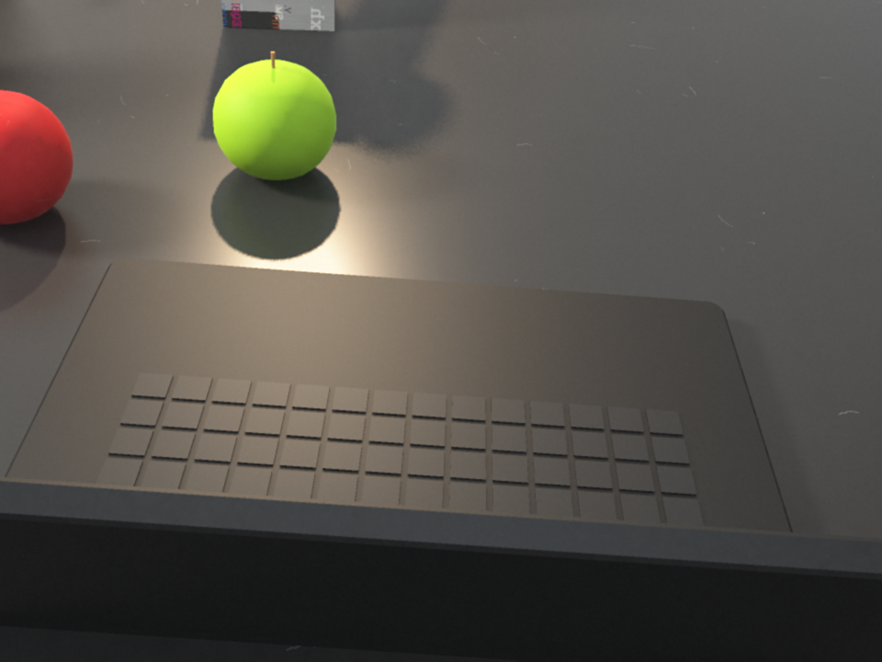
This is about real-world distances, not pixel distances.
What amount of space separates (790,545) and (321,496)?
27.1 centimetres

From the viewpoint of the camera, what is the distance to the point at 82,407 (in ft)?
1.538

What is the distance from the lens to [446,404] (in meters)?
0.487

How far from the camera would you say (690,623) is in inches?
10.74

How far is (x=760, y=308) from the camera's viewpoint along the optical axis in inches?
23.17

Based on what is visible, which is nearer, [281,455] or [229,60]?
[281,455]

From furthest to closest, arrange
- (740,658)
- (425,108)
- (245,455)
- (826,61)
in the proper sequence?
(826,61), (425,108), (245,455), (740,658)

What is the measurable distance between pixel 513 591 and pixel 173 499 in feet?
0.285

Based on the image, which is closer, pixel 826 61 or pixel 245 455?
pixel 245 455

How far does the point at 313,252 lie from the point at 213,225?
0.067 metres

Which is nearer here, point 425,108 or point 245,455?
point 245,455

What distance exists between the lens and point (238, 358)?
1.652ft

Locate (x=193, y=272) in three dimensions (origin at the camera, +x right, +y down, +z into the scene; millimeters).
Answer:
(-137, -32, 556)

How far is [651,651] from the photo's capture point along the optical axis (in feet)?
1.141

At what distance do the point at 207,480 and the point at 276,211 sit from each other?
0.786 ft

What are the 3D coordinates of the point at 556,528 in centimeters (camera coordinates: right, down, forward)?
(2.2, 3.8, 19.4)

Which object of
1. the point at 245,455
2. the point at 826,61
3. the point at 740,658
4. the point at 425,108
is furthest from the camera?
the point at 826,61

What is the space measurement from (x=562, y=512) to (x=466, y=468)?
4.8cm

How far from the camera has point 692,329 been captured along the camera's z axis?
1.799ft

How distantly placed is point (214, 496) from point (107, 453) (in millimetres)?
276

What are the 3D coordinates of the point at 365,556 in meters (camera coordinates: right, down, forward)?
(-0.015, 0.046, 0.205)

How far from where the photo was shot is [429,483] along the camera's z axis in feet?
1.464

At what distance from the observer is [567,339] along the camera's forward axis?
0.534 metres
